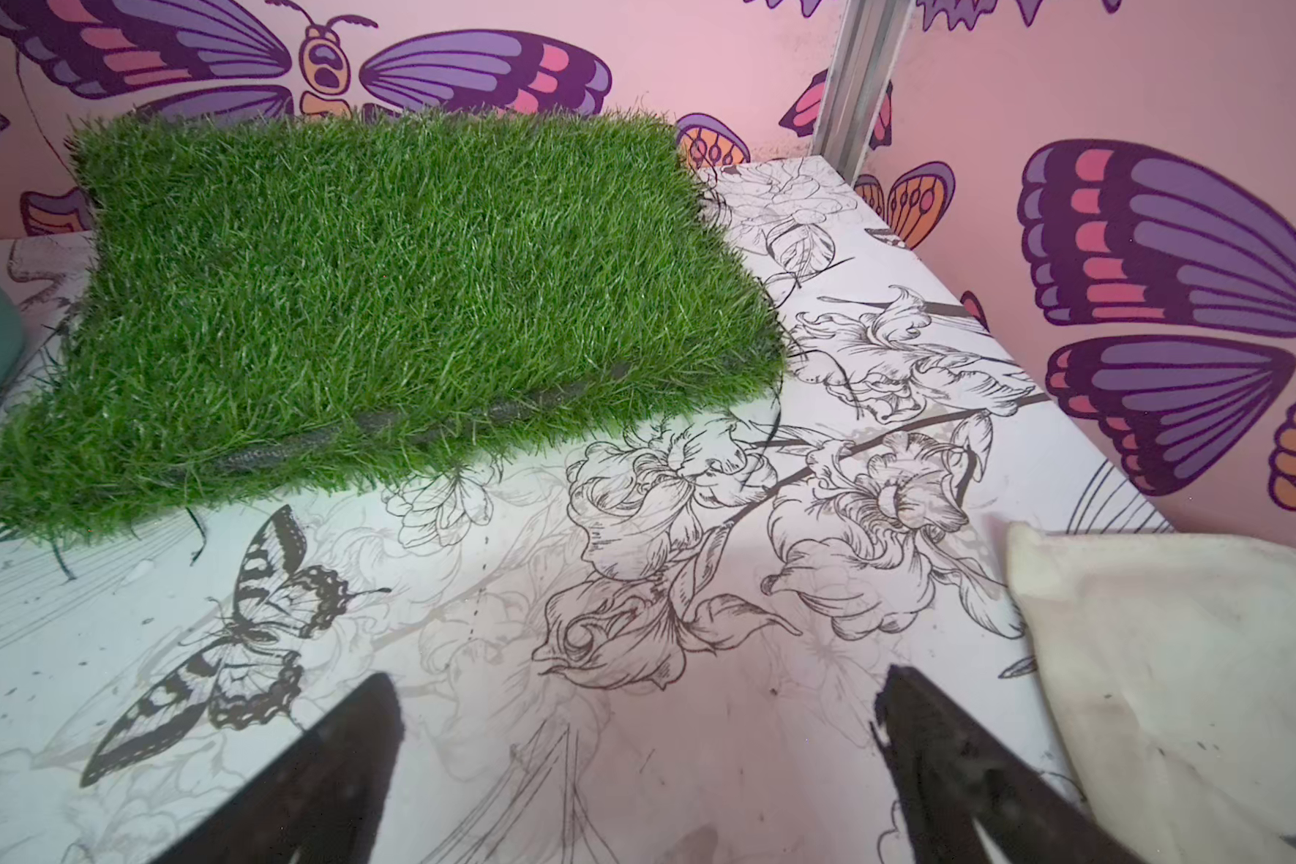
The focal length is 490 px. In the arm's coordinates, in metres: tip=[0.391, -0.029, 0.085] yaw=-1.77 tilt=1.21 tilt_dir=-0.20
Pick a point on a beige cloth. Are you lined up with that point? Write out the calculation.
Beige cloth: at (1190, 633)
Spot straight below the gripper: (642, 780)
Offset right in the picture: about 0.192 m
Offset up in the picture: about 0.040 m
Picture right, in the arm's axes = (cos(yaw), sin(yaw)) = (cos(-1.77), sin(-1.77)) = (-0.198, -0.980)
Picture up, in the arm's axes = (-sin(yaw), cos(yaw)) = (0.980, -0.198)
Move = offset right * picture right + offset up * picture up = 0.192 * (-0.198, -0.980) + 0.040 * (0.980, -0.198) = (0.001, -0.196) m
Goal = tip + move = (0.391, -0.029) + (0.001, -0.196) = (0.392, -0.225) m
Distance to move = sqrt(0.001^2 + (-0.196)^2) = 0.196 m
Lined up (within 0.02 m)? 0.196 >= 0.02, so no
